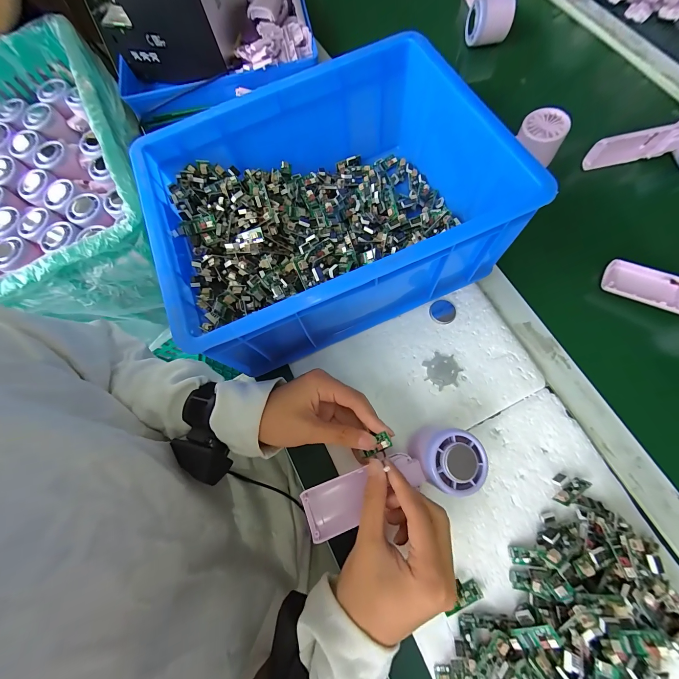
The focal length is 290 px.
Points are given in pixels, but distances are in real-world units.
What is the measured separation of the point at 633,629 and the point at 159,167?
619 millimetres

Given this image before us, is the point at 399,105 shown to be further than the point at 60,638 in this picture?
Yes

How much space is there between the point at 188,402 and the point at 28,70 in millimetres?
647

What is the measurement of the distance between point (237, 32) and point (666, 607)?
0.855 metres

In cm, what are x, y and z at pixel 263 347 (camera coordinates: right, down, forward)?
(-7.5, 0.8, 28.4)

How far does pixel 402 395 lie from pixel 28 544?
29.5 cm

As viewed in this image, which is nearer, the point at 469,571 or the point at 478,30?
the point at 469,571

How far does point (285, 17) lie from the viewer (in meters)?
0.469

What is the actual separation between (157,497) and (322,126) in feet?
1.410

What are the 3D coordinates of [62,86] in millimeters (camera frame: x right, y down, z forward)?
(-473, -432, 492)

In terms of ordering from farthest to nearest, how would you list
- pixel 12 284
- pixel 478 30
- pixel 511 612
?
pixel 478 30 → pixel 12 284 → pixel 511 612

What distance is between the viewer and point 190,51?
0.429m

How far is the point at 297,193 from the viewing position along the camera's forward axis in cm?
35.5

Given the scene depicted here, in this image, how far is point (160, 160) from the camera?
1.058ft

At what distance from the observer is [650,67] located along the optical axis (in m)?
0.446

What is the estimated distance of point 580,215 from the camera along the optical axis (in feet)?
1.615

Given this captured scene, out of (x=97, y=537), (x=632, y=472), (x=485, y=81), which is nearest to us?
(x=97, y=537)

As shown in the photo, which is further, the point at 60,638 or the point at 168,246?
the point at 168,246

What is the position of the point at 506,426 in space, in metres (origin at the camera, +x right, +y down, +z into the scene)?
(0.180, 0.094, 0.310)

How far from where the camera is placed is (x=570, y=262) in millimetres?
561

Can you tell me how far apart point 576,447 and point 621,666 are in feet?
0.538

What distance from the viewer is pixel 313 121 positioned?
0.345 metres

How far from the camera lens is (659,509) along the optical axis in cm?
28.6
